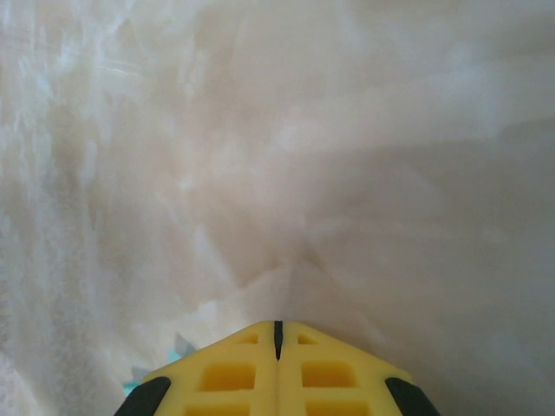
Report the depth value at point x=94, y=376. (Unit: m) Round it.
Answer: around 0.17 m
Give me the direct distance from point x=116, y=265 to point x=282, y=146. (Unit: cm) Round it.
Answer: around 10 cm
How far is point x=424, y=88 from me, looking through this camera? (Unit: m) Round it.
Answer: around 0.07 m
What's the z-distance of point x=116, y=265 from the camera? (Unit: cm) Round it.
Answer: around 15 cm
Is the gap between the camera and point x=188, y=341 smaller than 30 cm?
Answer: yes
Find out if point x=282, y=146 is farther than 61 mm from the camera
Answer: yes
